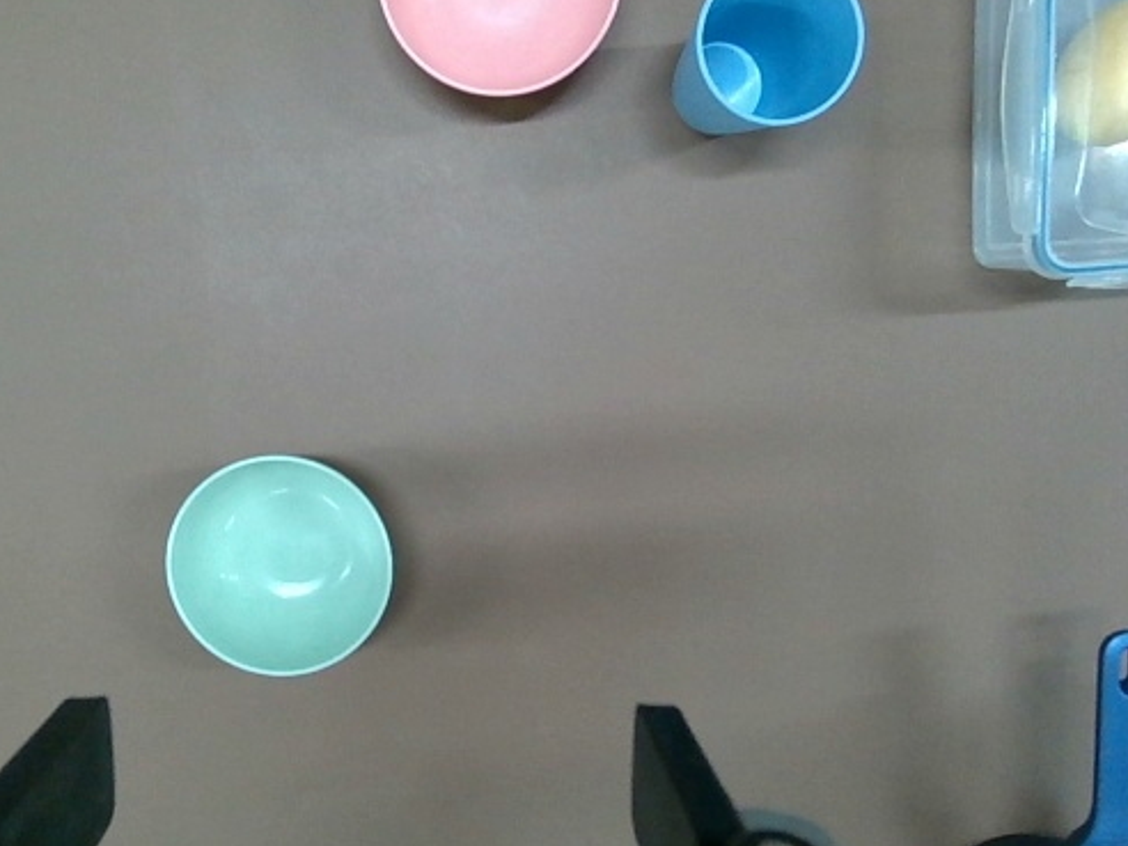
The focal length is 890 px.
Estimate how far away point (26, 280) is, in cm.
56.3
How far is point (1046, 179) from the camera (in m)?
0.475
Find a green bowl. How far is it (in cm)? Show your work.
Pixel: (278, 558)
Edges: (166, 566), (390, 566)
Size in the image = 390 - 166 = 224 px
Actual size ~ 13.6 cm
Depth = focal length * actual size / size in the image = 890 * 13.6 / 224 = 54.0 cm
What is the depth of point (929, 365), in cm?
56.1
